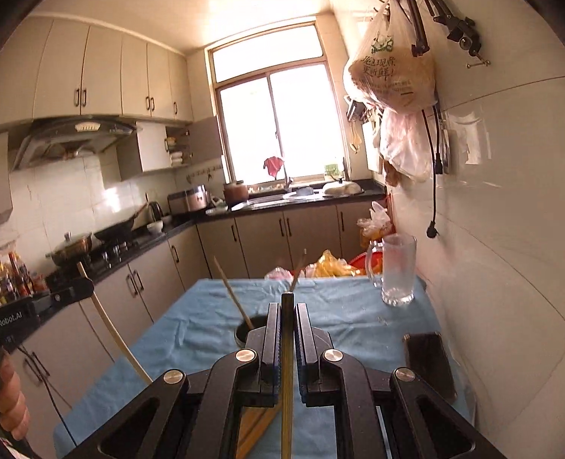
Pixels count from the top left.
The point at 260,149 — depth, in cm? 218.2
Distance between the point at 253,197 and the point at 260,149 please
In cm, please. 48.9
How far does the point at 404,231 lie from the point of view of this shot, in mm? 1049
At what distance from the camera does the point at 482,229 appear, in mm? 357
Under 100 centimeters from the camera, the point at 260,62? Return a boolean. false
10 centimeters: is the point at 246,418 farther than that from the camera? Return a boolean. true
